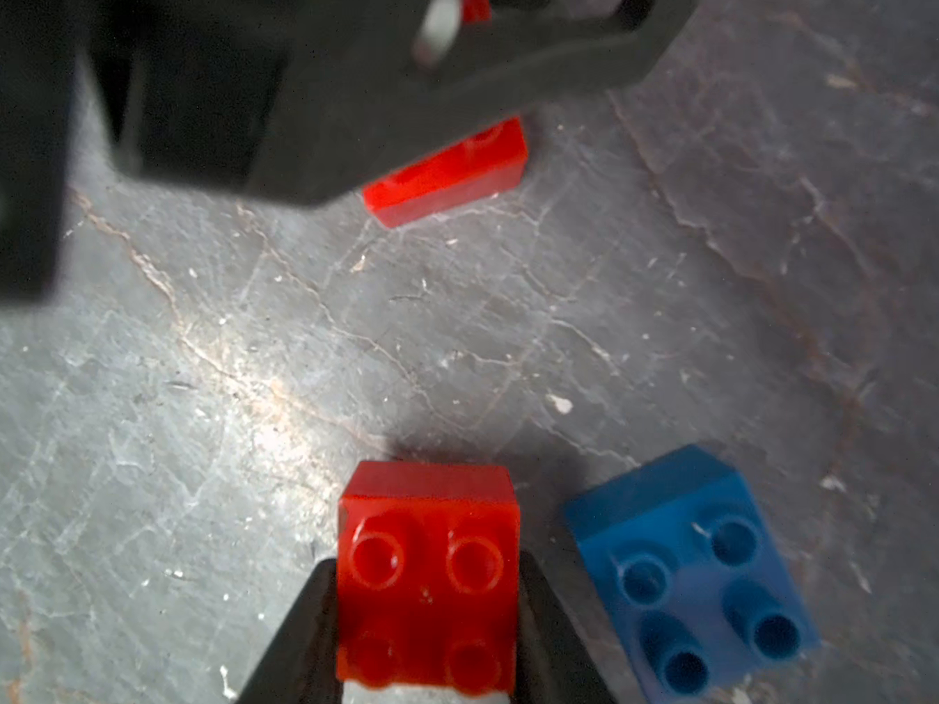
teleop here, will the blue brick at (687, 570) fit between the pads at 70mm open?
a. No
b. Yes
-> b
how far the blue brick at (687, 570) from the red lego brick at (431, 504)
a. 104mm
b. 48mm
-> b
